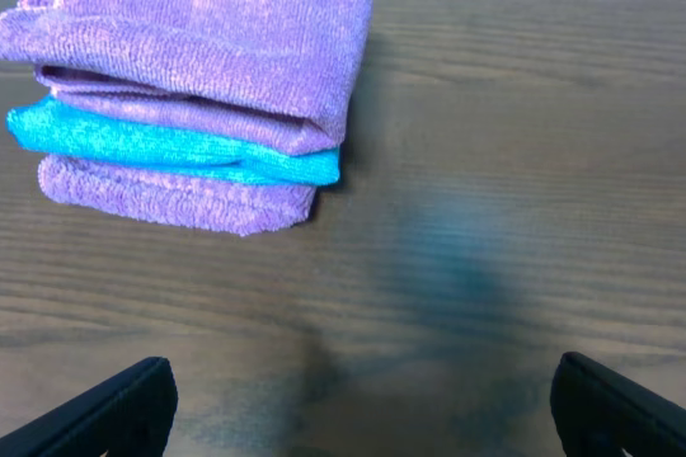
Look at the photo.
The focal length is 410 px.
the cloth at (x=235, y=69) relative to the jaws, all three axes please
Left by 4.7 cm, up by 5.8 cm and forward by 10.2 cm
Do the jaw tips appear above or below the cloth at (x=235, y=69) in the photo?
Below
